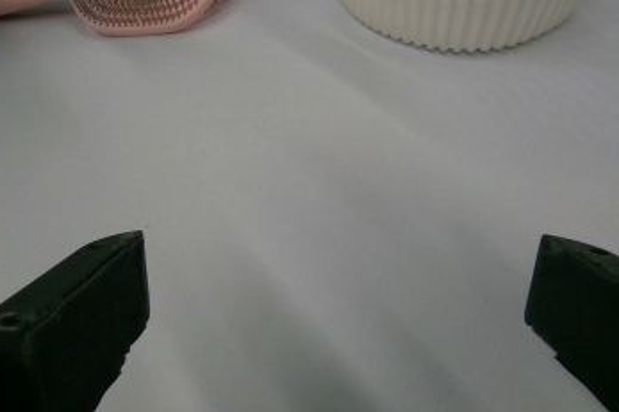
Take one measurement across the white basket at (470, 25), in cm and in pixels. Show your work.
True size: about 9.9 cm
Edges: (368, 25), (555, 25)
Size in the image = 555 - 368 = 187 px
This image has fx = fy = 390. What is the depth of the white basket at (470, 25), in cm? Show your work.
Depth = focal length * true size / size in the image = 390 * 9.9 / 187 = 20.6 cm
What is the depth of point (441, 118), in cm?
18.7
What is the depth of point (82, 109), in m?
0.237
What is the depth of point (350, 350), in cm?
13.3
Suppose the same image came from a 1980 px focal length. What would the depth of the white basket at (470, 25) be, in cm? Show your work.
Depth = focal length * true size / size in the image = 1980 * 9.9 / 187 = 104.8 cm
